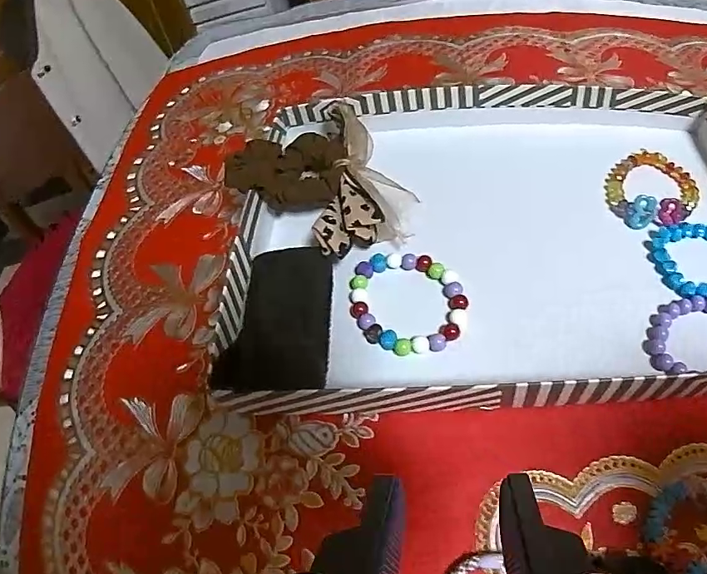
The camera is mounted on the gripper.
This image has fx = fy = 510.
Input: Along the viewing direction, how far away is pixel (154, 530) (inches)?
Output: Maybe 10.0 inches.
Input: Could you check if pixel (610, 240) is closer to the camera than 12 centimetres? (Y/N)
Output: N
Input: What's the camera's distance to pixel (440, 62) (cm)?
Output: Close to 43.6 centimetres.
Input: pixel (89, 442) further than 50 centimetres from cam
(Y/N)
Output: N
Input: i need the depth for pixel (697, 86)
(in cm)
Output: Around 36.8 centimetres.
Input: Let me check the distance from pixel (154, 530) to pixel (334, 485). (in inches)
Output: Approximately 4.5 inches.
